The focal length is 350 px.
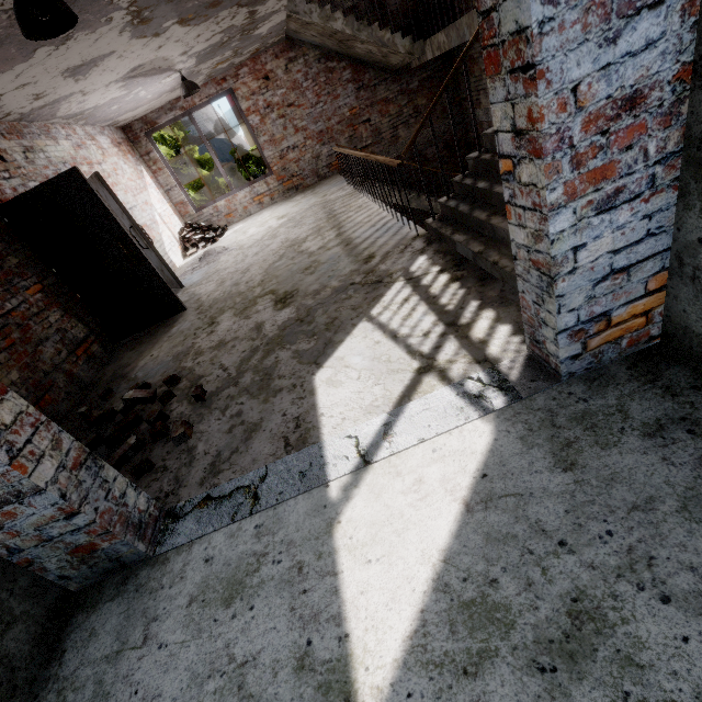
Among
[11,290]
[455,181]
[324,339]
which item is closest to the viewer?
[324,339]

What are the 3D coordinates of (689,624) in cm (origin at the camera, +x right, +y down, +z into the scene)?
(97, 79, 101)

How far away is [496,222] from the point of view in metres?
2.85

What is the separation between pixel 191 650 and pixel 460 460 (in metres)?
1.43

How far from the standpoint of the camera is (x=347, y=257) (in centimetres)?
446

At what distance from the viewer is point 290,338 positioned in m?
3.34

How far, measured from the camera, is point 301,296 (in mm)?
4043

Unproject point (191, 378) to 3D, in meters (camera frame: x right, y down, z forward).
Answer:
(-1.59, 0.28, 3.51)

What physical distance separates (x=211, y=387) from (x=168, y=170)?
9.27m

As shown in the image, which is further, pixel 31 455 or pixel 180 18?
pixel 180 18

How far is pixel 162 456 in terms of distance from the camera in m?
2.66

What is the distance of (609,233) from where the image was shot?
1396 mm

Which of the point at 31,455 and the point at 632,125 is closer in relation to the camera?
the point at 632,125

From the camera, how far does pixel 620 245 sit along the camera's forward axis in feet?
4.70

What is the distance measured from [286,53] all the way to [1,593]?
1121 cm

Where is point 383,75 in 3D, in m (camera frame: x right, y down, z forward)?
(0.87, -7.38, 9.39)

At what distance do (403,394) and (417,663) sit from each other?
49.7 inches

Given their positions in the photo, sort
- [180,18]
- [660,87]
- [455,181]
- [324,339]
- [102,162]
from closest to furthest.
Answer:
[660,87] → [324,339] → [455,181] → [180,18] → [102,162]

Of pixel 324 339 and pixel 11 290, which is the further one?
pixel 11 290

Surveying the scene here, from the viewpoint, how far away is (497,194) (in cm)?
302

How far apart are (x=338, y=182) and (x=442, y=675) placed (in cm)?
956

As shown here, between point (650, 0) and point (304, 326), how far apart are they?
285 centimetres

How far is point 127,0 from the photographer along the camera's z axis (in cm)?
378
